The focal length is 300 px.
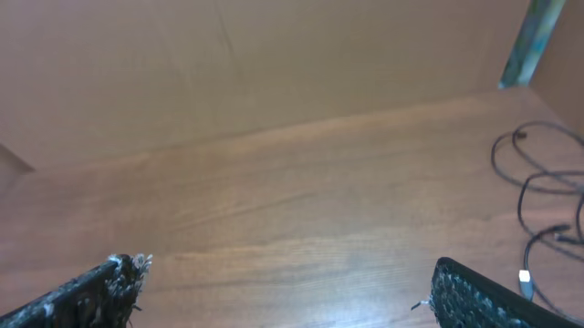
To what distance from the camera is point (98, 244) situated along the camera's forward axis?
74.6 centimetres

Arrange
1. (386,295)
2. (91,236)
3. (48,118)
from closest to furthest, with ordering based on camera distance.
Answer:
(386,295) → (91,236) → (48,118)

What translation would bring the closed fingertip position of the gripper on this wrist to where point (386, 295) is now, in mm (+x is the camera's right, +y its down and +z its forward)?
(172, 202, 428)

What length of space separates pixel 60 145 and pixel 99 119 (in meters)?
0.200

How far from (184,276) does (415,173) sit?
56.0 cm

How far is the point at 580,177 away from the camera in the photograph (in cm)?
58.1

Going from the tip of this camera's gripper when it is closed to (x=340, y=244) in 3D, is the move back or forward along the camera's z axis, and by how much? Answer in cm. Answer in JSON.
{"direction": "forward", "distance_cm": 50.9}

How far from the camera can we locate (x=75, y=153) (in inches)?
37.84

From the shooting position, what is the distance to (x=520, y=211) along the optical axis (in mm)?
564

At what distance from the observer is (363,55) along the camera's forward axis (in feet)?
2.383

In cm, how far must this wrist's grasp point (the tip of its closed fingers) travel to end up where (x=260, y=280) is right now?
54.0

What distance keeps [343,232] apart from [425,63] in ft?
1.566

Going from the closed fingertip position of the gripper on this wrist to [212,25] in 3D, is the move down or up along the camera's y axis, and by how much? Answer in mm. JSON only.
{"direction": "up", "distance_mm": 345}

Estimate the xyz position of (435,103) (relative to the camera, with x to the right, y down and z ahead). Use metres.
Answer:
(0.400, -0.162, 0.806)

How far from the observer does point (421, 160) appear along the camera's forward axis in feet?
2.274

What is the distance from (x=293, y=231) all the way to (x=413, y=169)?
312 mm

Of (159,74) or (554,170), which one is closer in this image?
(554,170)

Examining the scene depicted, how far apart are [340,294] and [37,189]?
3.340 ft

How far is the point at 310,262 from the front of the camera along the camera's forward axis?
1.941 ft

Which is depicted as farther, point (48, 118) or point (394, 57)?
point (48, 118)

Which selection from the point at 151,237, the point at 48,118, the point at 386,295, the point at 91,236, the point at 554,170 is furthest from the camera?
the point at 48,118

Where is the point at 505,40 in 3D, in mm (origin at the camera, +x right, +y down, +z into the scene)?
(518, -293, 703)

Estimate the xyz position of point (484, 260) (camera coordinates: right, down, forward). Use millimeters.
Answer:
(349, 175, 523)

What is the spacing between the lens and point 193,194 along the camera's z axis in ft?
2.576

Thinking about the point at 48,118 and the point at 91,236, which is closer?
the point at 91,236

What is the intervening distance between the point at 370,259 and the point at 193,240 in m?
0.398

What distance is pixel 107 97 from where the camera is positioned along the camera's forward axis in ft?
2.644
